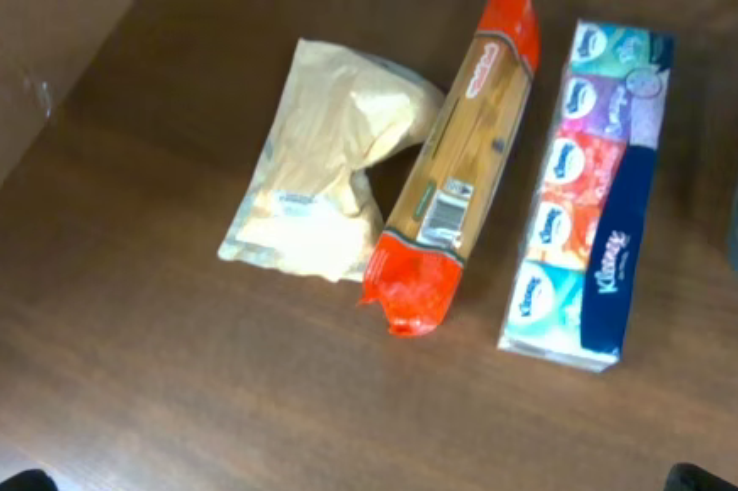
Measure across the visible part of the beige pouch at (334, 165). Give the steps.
Real size ≈ 19.5 cm
Opposite edges: (293, 273), (375, 58)
Apparent size = √((375 − 293)² + (273 − 58)²) = 230 px
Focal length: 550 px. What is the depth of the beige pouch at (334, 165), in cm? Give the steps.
Depth = focal length × real size / apparent size = 550 × 19.5 / 230 = 46.6 cm
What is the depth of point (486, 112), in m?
0.421
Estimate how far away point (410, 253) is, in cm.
38.8
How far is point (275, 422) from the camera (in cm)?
41.1
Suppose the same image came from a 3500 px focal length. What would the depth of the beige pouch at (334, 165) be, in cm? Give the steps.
Depth = focal length × real size / apparent size = 3500 × 19.5 / 230 = 296.7 cm
